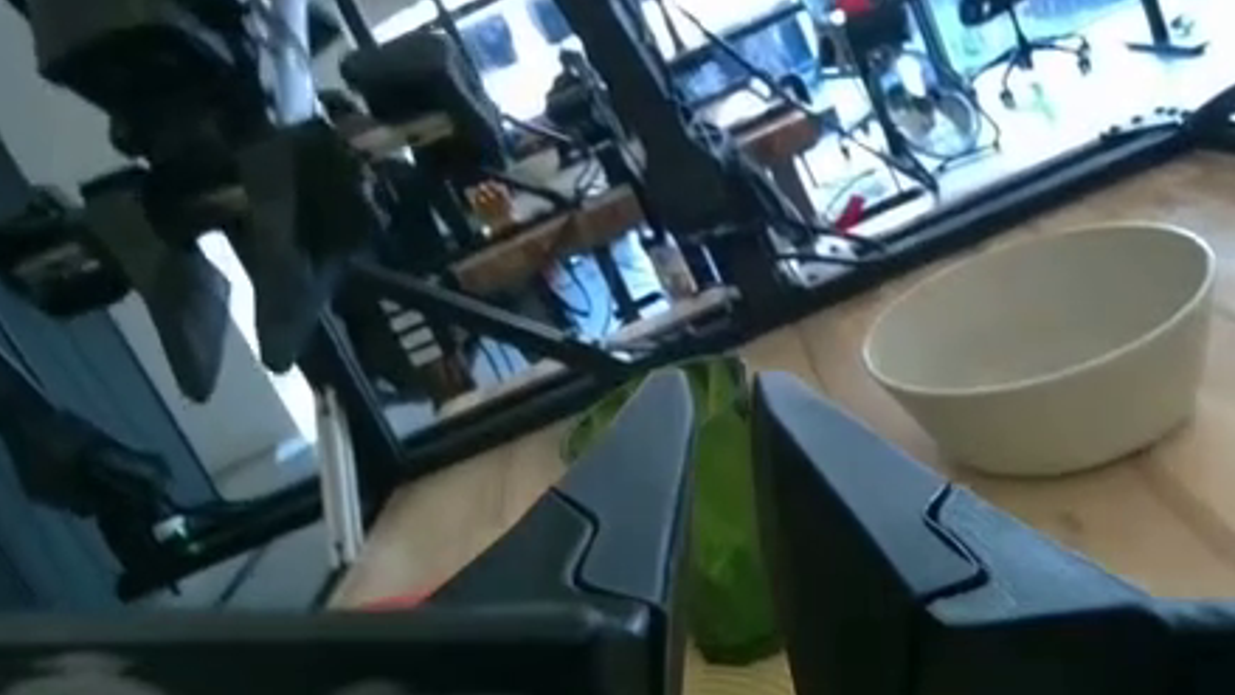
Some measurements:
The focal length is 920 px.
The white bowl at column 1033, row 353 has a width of 13 centimetres.
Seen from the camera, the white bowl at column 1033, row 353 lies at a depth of 52 centimetres.
